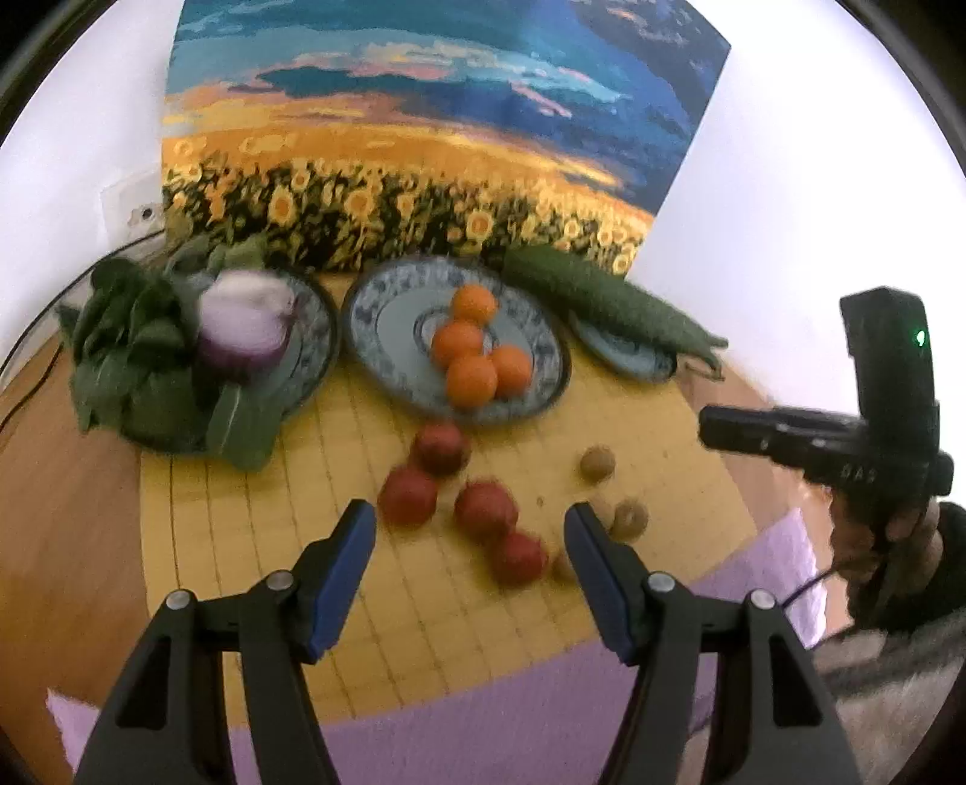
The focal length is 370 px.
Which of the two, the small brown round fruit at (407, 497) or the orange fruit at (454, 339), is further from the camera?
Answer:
the orange fruit
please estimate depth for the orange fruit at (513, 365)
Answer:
23.5 cm
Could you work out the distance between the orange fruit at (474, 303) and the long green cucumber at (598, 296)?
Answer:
12.4 cm
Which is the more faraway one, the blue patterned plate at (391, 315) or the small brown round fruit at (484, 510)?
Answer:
the blue patterned plate
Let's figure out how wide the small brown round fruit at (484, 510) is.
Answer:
3.3 cm
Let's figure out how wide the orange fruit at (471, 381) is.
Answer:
3.1 cm
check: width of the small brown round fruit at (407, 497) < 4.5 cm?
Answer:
yes
